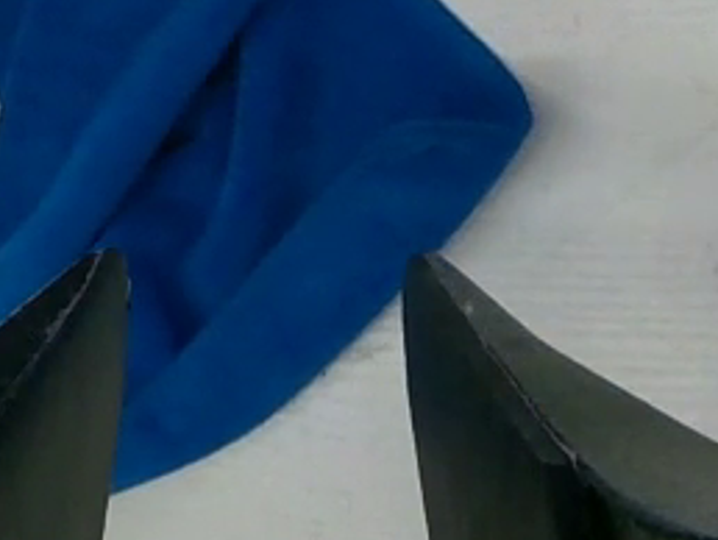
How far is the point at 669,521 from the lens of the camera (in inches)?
2.73

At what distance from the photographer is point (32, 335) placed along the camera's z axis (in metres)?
0.11

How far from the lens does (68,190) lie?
29.5 centimetres

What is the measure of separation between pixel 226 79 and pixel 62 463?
0.19 meters

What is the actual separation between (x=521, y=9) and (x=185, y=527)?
186 millimetres

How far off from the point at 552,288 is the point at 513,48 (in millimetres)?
61

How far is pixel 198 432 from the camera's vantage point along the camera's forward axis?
1.034 ft

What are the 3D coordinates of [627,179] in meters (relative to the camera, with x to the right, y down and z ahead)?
(0.065, -0.022, 0.271)

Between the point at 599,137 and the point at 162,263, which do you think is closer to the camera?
the point at 599,137

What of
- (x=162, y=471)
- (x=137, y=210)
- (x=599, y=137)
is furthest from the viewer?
(x=162, y=471)

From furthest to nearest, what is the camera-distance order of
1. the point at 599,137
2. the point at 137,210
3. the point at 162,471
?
1. the point at 162,471
2. the point at 137,210
3. the point at 599,137

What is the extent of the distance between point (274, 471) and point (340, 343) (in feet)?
0.18

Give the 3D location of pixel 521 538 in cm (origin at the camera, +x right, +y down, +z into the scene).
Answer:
(1.3, 2.1, 9.2)

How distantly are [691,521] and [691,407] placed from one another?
0.712ft

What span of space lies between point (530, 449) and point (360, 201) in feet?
0.62

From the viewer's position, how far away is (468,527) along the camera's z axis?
0.12 metres

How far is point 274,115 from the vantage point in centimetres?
28.5

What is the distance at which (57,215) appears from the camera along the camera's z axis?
0.30 m

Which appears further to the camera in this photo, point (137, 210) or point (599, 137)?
point (137, 210)

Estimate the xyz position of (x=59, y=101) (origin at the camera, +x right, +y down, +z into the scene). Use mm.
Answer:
(-84, -47, 298)

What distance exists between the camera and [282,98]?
28.4 centimetres

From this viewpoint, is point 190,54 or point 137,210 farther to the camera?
point 137,210

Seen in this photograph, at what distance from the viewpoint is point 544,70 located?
27.2 cm
